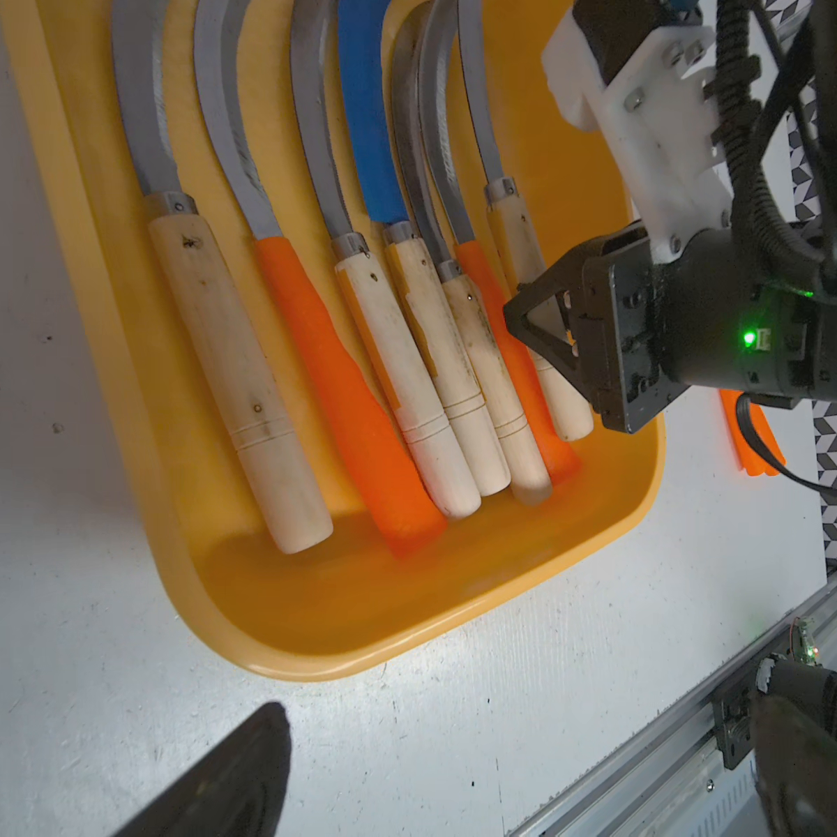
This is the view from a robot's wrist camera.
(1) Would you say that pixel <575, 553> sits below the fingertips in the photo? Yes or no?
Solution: no
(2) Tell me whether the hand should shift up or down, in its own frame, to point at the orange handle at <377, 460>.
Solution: down
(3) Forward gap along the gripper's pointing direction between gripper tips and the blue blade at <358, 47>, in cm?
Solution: around 22.2 cm
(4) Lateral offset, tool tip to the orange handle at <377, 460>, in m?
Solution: left: 0.051 m
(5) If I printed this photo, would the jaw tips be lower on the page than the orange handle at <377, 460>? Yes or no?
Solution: yes
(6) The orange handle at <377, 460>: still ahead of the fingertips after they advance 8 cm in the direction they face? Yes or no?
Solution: yes
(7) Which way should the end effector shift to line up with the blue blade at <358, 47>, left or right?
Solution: left
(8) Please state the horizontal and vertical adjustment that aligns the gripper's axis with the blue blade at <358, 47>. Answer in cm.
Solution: left: 6.2 cm, then up: 14.4 cm
